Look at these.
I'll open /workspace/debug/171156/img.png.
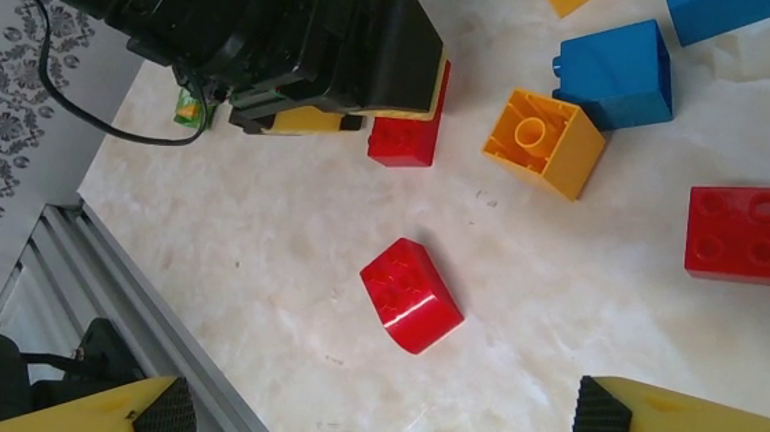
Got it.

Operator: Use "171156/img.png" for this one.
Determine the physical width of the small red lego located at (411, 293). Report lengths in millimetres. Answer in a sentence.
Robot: A grasp on the small red lego located at (411, 293) requires a jaw opening of about 37 mm.
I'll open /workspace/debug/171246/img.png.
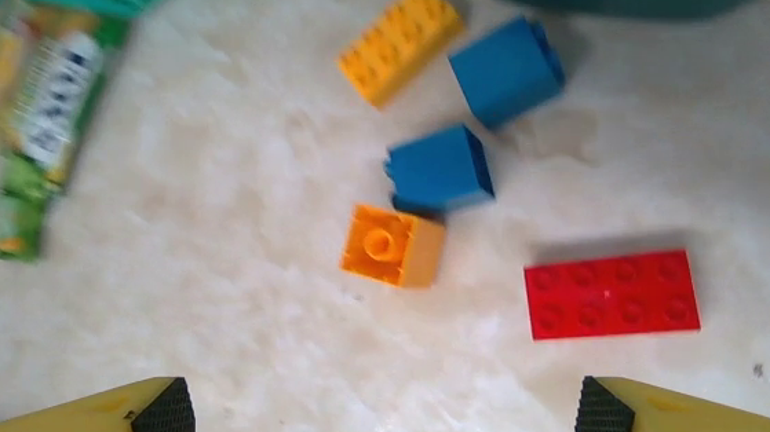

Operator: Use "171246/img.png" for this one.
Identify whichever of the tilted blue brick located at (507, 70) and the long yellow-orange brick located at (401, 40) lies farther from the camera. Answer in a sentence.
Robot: Comparing the long yellow-orange brick located at (401, 40) and the tilted blue brick located at (507, 70), the more distant object is the long yellow-orange brick.
